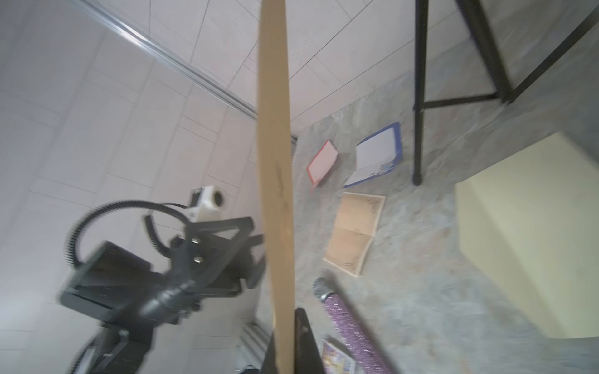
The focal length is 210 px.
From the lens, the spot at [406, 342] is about thirty-six centimetres away.
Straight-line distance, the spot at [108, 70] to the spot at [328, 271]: eighty-three centimetres.
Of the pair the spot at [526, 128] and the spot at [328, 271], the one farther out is the spot at [328, 271].
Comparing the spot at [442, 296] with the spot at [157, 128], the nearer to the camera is the spot at [442, 296].
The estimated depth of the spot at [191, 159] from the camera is seventy-three centimetres.
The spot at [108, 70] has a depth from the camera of sixty-two centimetres.
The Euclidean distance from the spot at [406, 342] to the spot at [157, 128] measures eighty-three centimetres.
